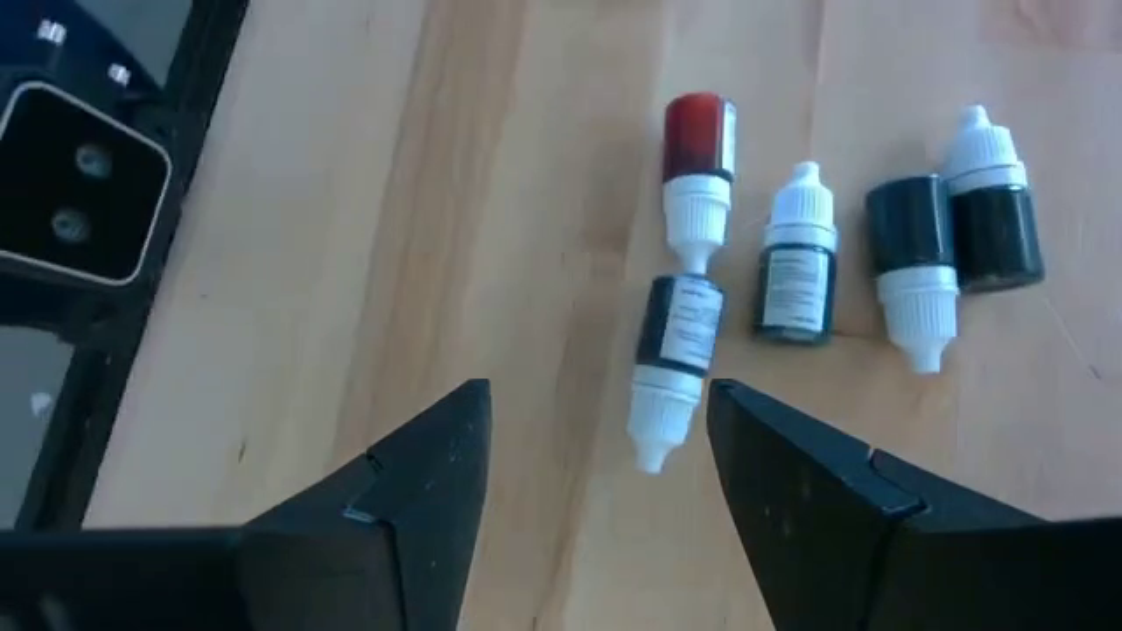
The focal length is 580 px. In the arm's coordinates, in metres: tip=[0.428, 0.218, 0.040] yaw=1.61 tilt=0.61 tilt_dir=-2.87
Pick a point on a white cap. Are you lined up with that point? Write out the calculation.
White cap: at (917, 290)
Where the gripper would land if it went straight down: (623, 420)
Error right in the picture ≈ 0.070 m
Error up in the picture ≈ 0.029 m
Picture right, in the arm's axes = (cos(yaw), sin(yaw)) = (cos(1.61), sin(1.61)) = (-0.039, 0.999)
Picture up, in the arm's axes = (-sin(yaw), cos(yaw)) = (-0.999, -0.039)
Move = error right * picture right + error up * picture up = 0.070 * (-0.039, 0.999) + 0.029 * (-0.999, -0.039) = (-0.032, 0.069) m
Goal = tip + move = (0.428, 0.218) + (-0.032, 0.069) = (0.396, 0.287) m
Length of the move = sqrt((-0.032)^2 + 0.069^2) = 0.076 m
Lined up (within 0.02 m)? 0.076 >= 0.02, so no
